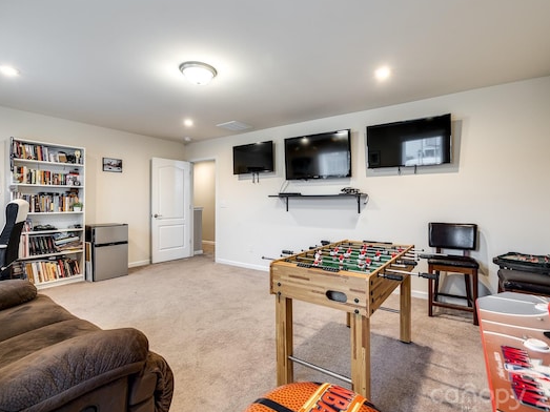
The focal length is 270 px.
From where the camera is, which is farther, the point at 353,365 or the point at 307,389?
the point at 353,365

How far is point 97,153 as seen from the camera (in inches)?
184

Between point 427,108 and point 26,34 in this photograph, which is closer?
point 26,34

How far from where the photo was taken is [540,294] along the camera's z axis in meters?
2.13

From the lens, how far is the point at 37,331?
152 cm

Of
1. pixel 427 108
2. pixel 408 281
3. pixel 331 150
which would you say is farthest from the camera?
pixel 331 150

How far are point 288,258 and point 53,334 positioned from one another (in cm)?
139

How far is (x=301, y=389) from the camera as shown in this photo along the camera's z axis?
1.12m

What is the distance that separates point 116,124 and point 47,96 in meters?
1.23

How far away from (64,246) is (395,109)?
5135 mm

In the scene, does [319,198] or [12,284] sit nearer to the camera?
[12,284]

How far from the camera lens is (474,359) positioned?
2088 mm

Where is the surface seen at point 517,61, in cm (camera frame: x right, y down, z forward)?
(224, -133, 244)

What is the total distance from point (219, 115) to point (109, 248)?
2.73 metres

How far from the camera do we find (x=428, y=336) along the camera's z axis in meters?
2.46

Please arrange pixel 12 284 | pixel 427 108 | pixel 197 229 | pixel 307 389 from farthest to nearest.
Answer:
pixel 197 229, pixel 427 108, pixel 12 284, pixel 307 389

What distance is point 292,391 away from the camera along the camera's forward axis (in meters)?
1.11

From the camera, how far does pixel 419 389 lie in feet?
5.89

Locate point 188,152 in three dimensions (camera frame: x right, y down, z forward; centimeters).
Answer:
(-189, -118, 604)

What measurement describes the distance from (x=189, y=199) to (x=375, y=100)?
13.8ft

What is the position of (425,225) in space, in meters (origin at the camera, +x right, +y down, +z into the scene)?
(1.88, 0.24, 3.37)

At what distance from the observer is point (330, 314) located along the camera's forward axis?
296cm

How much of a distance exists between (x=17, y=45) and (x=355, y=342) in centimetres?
341
